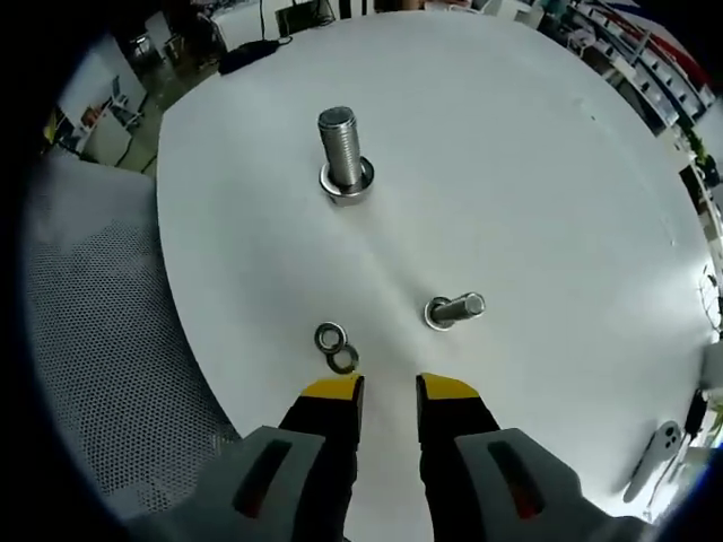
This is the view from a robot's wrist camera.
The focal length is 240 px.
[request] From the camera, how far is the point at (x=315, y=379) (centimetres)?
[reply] around 13.3 cm
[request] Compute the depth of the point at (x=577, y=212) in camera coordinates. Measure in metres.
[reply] around 0.164 m
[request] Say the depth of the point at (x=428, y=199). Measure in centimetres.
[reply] around 16.2 cm
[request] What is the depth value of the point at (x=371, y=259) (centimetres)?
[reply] around 15.1 cm
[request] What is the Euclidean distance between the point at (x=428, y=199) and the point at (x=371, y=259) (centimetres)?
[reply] around 6.0 cm
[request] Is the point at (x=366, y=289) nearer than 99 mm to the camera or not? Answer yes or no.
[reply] no
